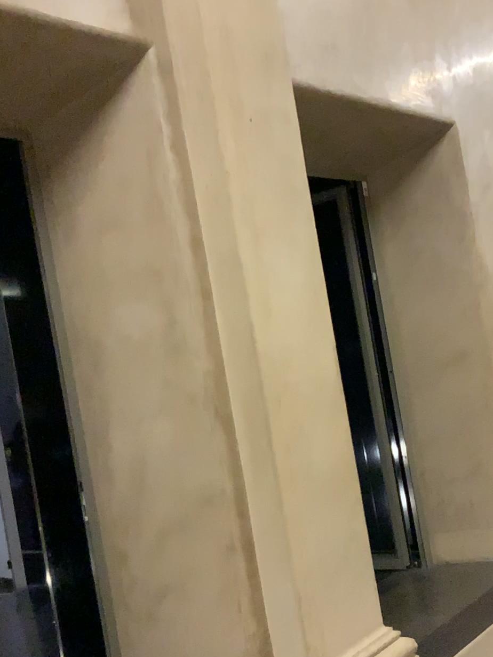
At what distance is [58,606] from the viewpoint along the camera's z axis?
3716mm

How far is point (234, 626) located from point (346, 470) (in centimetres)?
77

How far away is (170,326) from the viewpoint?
334 cm

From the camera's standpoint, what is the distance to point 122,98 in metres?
3.38

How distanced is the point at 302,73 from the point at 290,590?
7.79 ft

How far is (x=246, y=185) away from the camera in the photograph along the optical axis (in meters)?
3.37

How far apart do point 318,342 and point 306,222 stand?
510 mm

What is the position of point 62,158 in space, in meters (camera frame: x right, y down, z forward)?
(-0.74, -0.69, 3.51)

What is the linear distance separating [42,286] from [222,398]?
0.93m

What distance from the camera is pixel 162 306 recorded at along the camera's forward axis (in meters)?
3.35

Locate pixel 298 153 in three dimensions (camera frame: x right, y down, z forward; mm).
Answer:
(221, -736, 3622)

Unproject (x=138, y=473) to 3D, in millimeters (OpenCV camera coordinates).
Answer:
(-430, 582, 3421)

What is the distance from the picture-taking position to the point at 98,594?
3522mm

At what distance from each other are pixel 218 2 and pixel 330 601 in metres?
2.42

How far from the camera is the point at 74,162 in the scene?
3.48 m

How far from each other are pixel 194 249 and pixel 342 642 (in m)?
1.68

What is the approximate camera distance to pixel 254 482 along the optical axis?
3.23 m

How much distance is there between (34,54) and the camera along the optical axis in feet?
10.2
